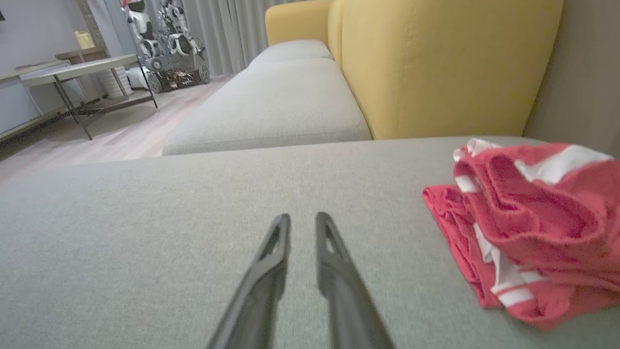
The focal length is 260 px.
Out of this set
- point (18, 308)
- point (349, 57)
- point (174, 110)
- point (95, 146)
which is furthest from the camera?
point (174, 110)

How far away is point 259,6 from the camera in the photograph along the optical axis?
131.25 inches

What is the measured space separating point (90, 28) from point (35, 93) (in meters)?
1.199

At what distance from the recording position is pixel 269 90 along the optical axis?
892mm

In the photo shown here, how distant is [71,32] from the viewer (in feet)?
8.978

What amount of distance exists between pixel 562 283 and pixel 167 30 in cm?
381.7

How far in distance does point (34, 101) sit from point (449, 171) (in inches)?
114.32

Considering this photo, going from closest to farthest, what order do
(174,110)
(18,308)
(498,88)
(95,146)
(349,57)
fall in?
(18,308) < (498,88) < (349,57) < (95,146) < (174,110)

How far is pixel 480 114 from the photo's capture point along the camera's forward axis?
55.5 cm

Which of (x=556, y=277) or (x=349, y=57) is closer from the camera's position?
(x=556, y=277)

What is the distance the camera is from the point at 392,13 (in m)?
0.538

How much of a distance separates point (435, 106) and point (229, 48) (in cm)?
360.0

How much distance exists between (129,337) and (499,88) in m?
0.684

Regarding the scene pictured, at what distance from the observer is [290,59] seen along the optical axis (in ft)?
5.378

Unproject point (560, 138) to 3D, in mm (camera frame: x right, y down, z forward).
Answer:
(483, -71, 515)

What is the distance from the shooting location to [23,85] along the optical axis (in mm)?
1867

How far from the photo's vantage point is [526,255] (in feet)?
0.584

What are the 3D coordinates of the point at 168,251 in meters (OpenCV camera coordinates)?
(-0.149, 0.081, 0.262)

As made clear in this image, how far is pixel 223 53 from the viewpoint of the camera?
3564mm

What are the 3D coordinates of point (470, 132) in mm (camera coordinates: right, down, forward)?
(339, -88, 573)

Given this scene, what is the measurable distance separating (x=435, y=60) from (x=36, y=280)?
66.8 cm

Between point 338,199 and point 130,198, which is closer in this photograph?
point 338,199
